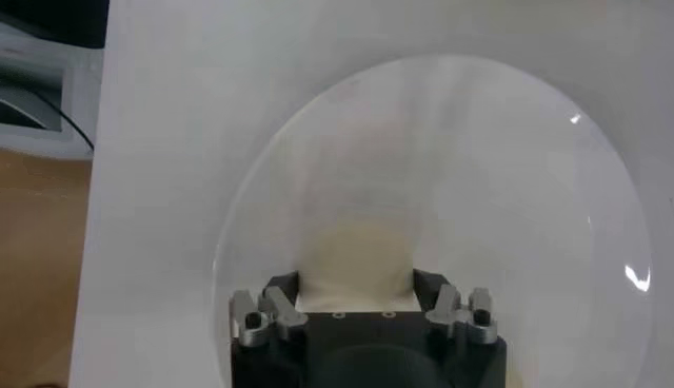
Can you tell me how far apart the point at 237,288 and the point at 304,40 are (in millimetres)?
168

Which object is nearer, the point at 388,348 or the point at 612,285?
the point at 388,348

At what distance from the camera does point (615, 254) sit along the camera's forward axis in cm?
25.6

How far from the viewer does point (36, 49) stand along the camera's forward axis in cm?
65.0

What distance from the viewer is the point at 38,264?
844mm

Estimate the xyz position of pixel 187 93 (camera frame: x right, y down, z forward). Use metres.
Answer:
(-0.098, -0.069, 0.223)

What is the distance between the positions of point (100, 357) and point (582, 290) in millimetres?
342

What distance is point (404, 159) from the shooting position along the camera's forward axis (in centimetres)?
23.9

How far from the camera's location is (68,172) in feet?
2.75

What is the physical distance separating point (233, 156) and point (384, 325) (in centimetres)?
14.4

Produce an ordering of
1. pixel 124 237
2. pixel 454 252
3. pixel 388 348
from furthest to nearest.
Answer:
1. pixel 454 252
2. pixel 124 237
3. pixel 388 348

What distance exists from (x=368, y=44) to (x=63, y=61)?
71.1 centimetres

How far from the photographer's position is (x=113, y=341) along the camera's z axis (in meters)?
0.22

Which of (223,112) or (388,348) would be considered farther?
(223,112)

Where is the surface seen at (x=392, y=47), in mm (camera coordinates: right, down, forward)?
(37, -107, 243)

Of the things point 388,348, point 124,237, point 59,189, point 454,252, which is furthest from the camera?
point 59,189

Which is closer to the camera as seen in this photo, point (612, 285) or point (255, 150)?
point (255, 150)

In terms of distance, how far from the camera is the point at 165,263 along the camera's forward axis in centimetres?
22.3

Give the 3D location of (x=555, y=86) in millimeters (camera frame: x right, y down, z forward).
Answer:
(166, -87, 264)

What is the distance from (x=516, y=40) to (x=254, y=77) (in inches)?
7.69

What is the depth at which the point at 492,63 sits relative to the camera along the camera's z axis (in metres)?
0.23

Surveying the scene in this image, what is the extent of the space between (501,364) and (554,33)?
0.821 ft

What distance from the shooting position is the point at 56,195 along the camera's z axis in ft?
2.76
